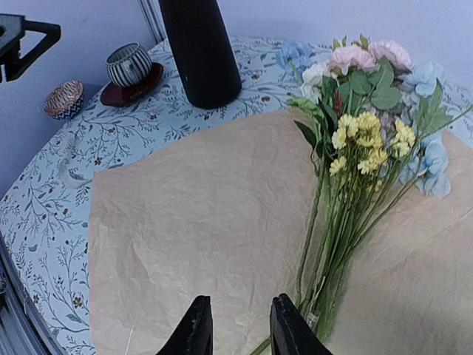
The lateral move that lines the hand up with the pale blue bloom located at (421, 81) is 9.2 inches to the right.
With respect to the gripper tips, the lateral displacement of the black vase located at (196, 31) is 2.2 inches to the left.
Lining up the fingers on the green leaf located at (385, 97) means moving them 7.2 inches to the right and 2.4 inches up.
The gripper's remaining advance to be level with the black vase is 11.4 inches.
